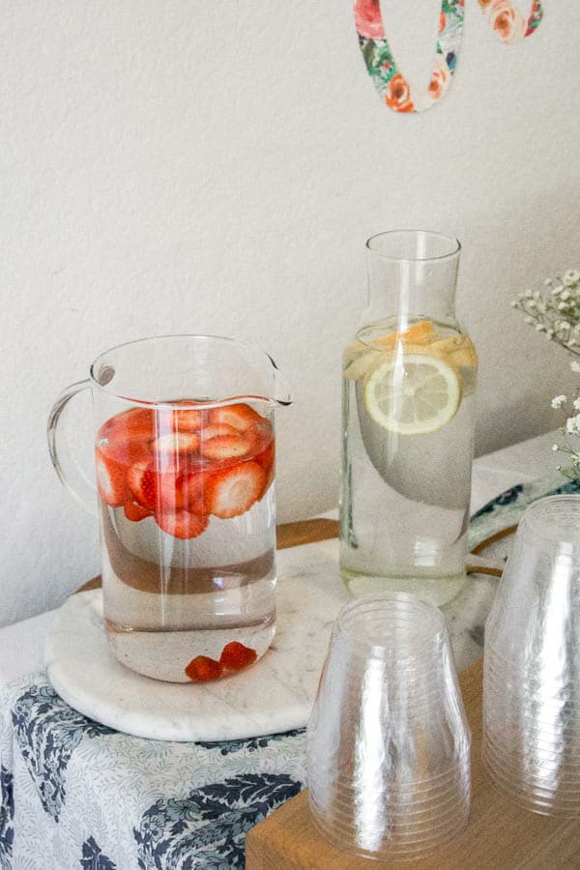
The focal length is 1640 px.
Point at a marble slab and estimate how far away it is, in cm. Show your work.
Position in the image: (244, 691)
Edge pixels: (58, 691), (483, 610)
Span in the image = sqrt((483 - 58)**2 + (691 - 610)**2) = 433 px
Actual span ~ 27.9 cm
Depth = focal length * actual span / span in the image = 1640 * 27.9 / 433 = 105.7 cm
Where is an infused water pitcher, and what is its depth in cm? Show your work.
Position in the image: (182, 501)
Edge pixels: (170, 338), (193, 681)
Span in the image = sqrt((193 - 170)**2 + (681 - 338)**2) = 344 px
Actual span ~ 21.6 cm
Depth = focal length * actual span / span in the image = 1640 * 21.6 / 344 = 103.0 cm
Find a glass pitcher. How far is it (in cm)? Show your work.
Position in the image: (407, 424)
Edge pixels: (401, 590), (413, 230)
Span in the image = sqrt((413 - 401)**2 + (590 - 230)**2) = 360 px
Actual span ~ 24.6 cm
Depth = focal length * actual span / span in the image = 1640 * 24.6 / 360 = 112.1 cm
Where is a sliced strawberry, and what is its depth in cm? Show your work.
Position in the image: (235, 489)
Edge pixels: (207, 509), (263, 469)
Span in the image = sqrt((263 - 207)**2 + (509 - 469)**2) = 69 px
Actual span ~ 4.3 cm
Depth = focal length * actual span / span in the image = 1640 * 4.3 / 69 = 102.2 cm
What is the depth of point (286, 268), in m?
1.34
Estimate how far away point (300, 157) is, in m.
1.31
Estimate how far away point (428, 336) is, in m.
1.10
